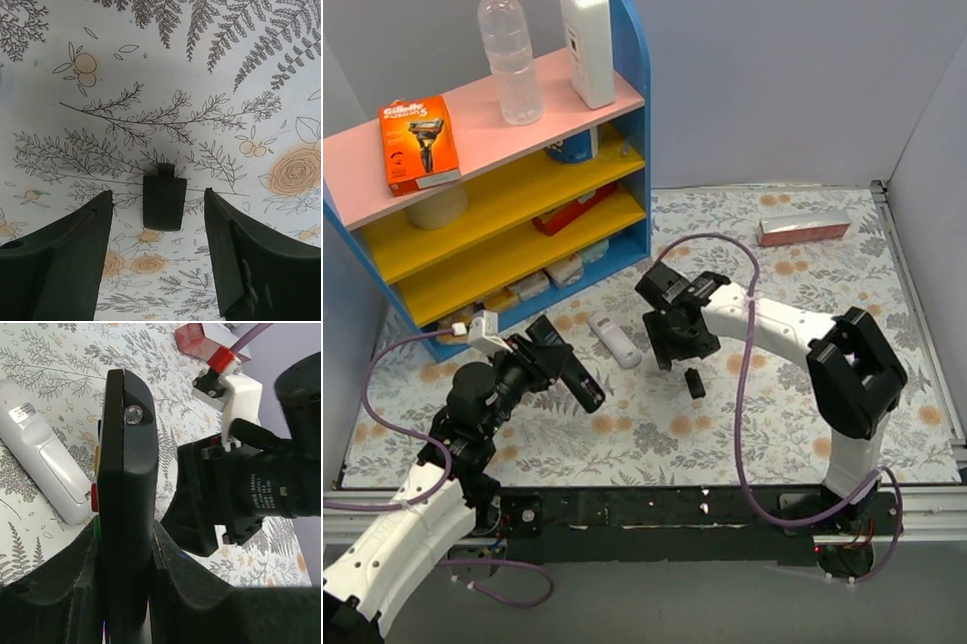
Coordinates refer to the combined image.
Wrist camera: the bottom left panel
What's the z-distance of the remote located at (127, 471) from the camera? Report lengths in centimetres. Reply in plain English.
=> The depth of the remote located at (127, 471) is 7.0 centimetres.
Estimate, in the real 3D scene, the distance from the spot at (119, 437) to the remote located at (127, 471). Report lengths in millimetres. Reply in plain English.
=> As the crow flies, the spot at (119, 437) to the remote located at (127, 471) is 11 millimetres.
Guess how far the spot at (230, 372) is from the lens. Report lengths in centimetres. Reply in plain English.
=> The z-distance from the camera to the spot at (230, 372) is 30.0 centimetres.
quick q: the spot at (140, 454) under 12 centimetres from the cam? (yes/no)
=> yes
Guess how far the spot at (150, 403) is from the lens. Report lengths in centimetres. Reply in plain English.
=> Looking through the camera, the spot at (150, 403) is about 8.9 centimetres away.
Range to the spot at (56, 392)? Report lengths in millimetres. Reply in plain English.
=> The z-distance from the camera to the spot at (56, 392) is 356 millimetres.
